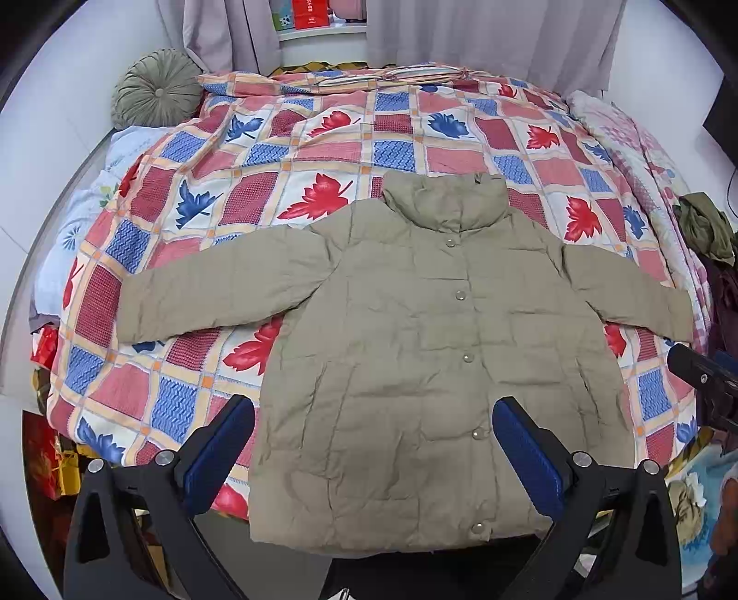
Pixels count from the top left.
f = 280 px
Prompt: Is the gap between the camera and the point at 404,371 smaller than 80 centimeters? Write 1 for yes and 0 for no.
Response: 1

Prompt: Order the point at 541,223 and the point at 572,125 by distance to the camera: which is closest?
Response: Should be the point at 541,223.

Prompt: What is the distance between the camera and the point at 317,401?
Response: About 34.5 centimeters from the camera.

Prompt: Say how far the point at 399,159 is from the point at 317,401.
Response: roughly 52.8 centimeters

